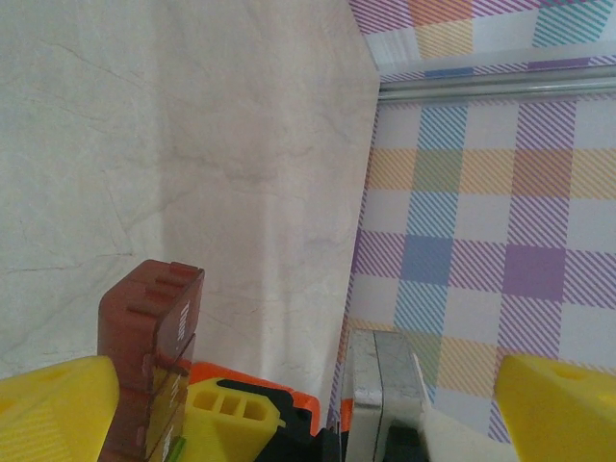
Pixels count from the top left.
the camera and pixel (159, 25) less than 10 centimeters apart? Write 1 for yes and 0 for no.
0
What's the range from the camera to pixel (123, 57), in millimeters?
235 millimeters
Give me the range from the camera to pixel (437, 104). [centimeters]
76.4 centimeters
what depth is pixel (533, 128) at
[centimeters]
68.5 centimeters
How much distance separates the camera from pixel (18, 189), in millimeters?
189 millimeters
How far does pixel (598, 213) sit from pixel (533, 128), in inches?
7.2 inches
